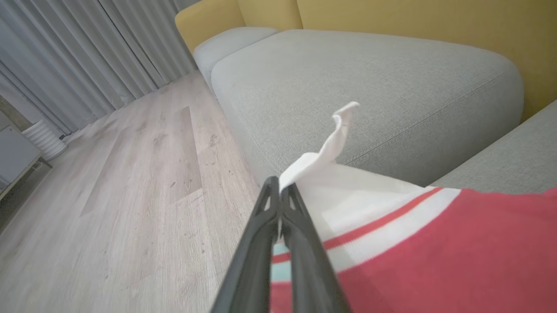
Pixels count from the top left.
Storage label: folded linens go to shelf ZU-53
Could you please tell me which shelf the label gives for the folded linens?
The label says the folded linens go to shelf ZU-53.
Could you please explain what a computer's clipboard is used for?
It temporarily holds copied or cut content so that it can be pasted elsewhere.
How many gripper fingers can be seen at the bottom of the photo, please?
There are two gripper fingers.
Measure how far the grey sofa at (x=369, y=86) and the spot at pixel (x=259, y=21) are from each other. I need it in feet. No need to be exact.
5 feet.
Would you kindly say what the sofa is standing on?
A light wood-look floor
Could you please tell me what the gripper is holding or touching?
A red and white cloth
